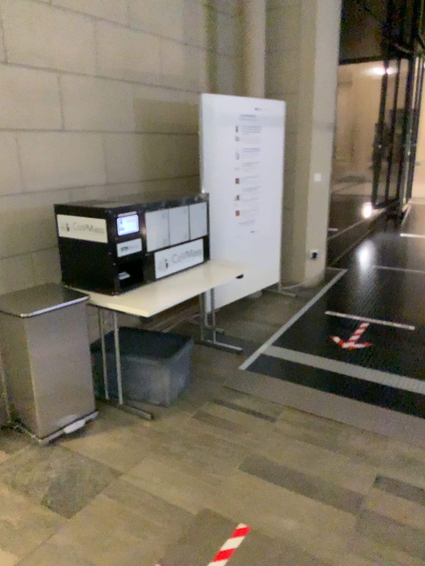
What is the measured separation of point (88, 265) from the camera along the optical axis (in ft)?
9.10

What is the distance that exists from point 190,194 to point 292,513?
10.4 feet

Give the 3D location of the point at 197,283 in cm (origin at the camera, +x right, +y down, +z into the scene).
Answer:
(-9, 4, 299)

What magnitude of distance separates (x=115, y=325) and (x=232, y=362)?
0.91 m

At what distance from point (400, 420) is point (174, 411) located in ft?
4.32

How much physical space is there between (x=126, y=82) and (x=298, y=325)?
245cm

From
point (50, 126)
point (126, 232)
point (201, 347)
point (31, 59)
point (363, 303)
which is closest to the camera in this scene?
point (126, 232)

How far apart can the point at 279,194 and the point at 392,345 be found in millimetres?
1951

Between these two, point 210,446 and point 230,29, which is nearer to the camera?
point 210,446

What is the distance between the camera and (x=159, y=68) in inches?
159

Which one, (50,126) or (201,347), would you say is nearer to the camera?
(50,126)

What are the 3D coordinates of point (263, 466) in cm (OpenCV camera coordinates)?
(26, 94, 229)

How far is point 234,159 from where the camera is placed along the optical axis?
405 centimetres

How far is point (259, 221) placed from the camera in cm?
443

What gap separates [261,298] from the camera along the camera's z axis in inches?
188

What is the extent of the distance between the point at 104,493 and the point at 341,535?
106cm

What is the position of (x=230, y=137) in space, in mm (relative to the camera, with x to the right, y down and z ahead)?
(159, -1190, 3928)

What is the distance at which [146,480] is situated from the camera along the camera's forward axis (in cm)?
221

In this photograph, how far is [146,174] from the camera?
4.07 m

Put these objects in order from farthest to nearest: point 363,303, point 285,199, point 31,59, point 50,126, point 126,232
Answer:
1. point 285,199
2. point 363,303
3. point 50,126
4. point 31,59
5. point 126,232

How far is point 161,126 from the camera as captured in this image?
13.7 feet

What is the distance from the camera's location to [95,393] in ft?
9.82

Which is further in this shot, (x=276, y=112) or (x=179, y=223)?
(x=276, y=112)
